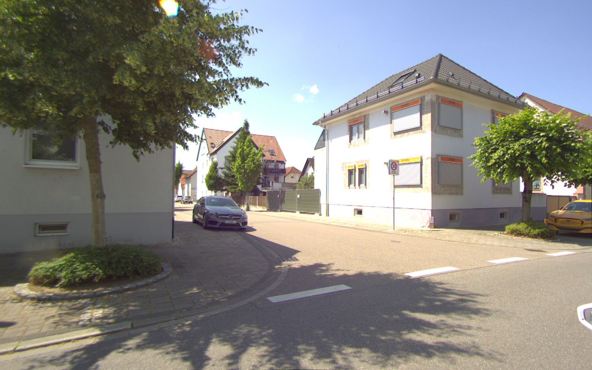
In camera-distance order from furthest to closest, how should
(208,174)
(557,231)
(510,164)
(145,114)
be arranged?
(208,174), (557,231), (510,164), (145,114)

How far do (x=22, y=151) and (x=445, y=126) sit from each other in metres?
16.6

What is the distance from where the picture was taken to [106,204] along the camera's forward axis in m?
7.99

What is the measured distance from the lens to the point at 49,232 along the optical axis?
24.7 ft

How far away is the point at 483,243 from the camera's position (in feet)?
33.5

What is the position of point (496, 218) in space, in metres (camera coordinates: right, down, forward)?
(11.76, 1.79, 18.03)

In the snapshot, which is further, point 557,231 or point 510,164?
point 557,231

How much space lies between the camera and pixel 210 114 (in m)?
6.76

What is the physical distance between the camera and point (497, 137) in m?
12.7

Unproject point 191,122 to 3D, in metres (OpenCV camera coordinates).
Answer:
(-2.53, -1.48, 7.17)

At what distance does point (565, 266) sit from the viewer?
6.69m

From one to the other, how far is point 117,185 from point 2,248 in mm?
2682

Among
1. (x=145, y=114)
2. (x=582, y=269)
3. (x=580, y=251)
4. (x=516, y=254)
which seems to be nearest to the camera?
(x=145, y=114)

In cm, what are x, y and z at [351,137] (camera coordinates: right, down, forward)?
(354, -314, 1999)

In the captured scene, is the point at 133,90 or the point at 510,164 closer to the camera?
the point at 133,90

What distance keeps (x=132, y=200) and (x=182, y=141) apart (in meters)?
3.26

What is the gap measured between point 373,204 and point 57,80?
16.5m

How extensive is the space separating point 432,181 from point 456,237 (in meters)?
4.12

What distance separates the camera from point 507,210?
1873cm

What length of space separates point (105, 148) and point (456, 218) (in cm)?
1587

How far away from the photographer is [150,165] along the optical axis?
28.0 feet

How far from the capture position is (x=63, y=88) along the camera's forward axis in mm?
3580

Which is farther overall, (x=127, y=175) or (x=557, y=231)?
(x=557, y=231)
